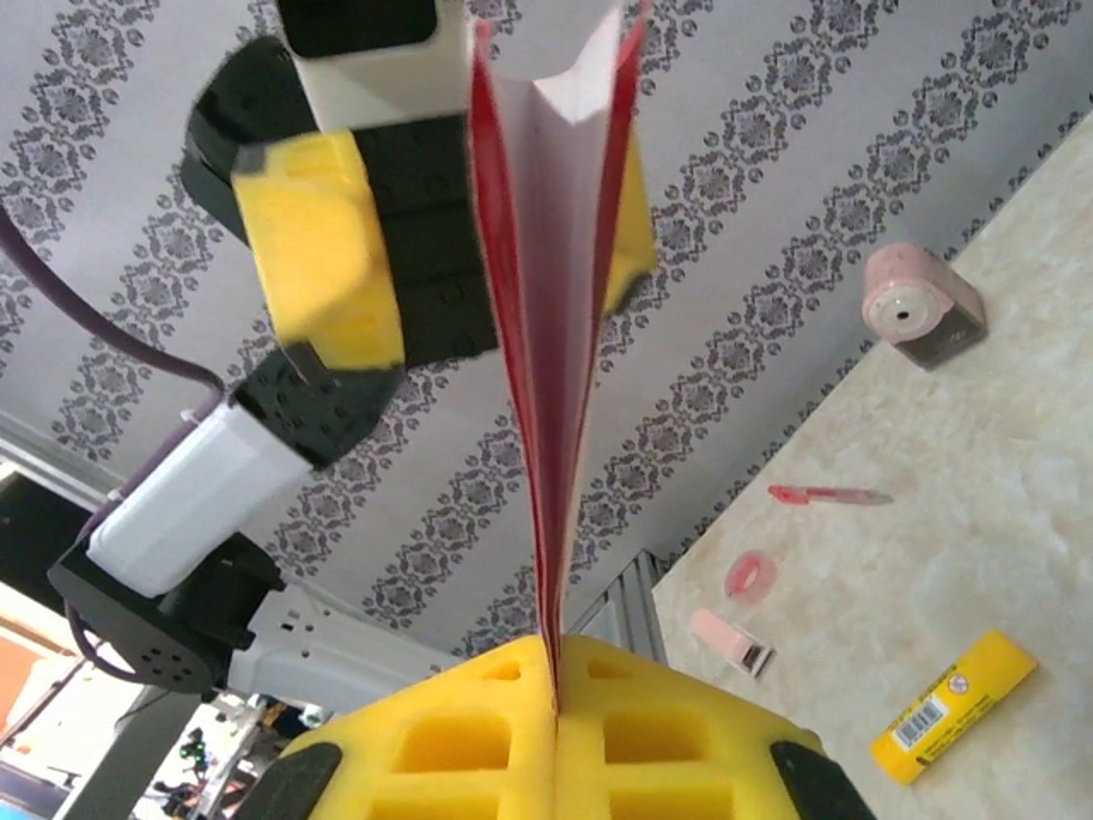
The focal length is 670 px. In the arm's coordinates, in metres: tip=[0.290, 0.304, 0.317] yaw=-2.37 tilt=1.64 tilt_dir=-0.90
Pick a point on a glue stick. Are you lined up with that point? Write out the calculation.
Glue stick: pixel (996, 665)
Spot straight below the gripper: below the image
Gap right in the image ≈ 0.004 m
Gap up in the image ≈ 0.202 m
Image right, in the arm's axes = (cos(yaw), sin(yaw)) = (cos(-2.37), sin(-2.37)) = (-0.717, -0.697)
Image up, in the arm's axes = (-sin(yaw), cos(yaw)) = (0.697, -0.717)
Move = gap right × image right + gap up × image up = 0.004 × (-0.717, -0.697) + 0.202 × (0.697, -0.717) = (0.138, -0.148) m
New position = tip + move = (0.290, 0.304) + (0.138, -0.148) = (0.428, 0.156) m
Distance to move = √(0.138² + (-0.148)²) = 0.202 m
Lined up (within 0.02 m)? 0.202 ≥ 0.02, so no
